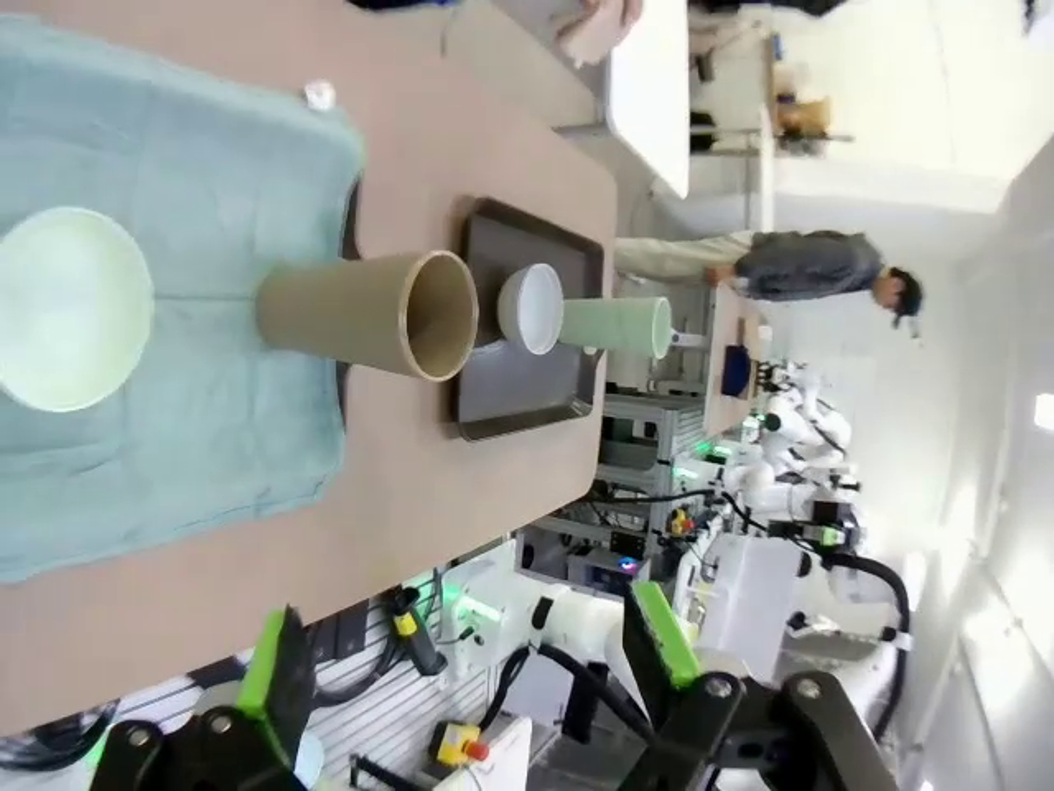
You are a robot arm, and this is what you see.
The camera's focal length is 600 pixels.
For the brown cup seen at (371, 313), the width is 7.2 cm.
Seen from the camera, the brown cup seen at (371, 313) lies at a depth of 36.8 cm.
